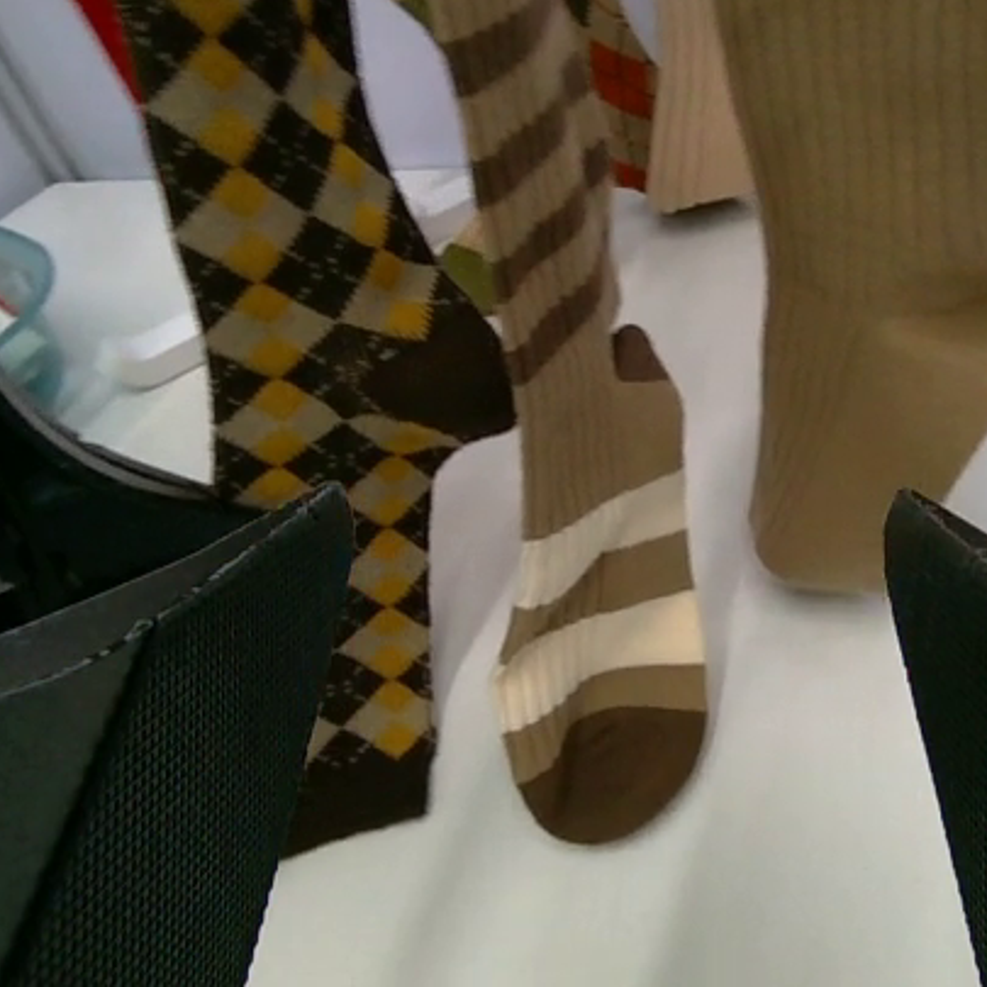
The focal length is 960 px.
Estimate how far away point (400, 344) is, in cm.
27.8
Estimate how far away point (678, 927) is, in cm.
27.4
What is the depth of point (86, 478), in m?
0.242
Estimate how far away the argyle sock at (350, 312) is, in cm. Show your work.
Physical size ≈ 6.9 cm
Edge pixels: (206, 343), (456, 291)
Apparent size = sqrt((456 - 206)^2 + (343 - 291)^2) = 255 px
Distance from the camera = focal length * physical size / apparent size = 960 * 6.9 / 255 = 26.0 cm
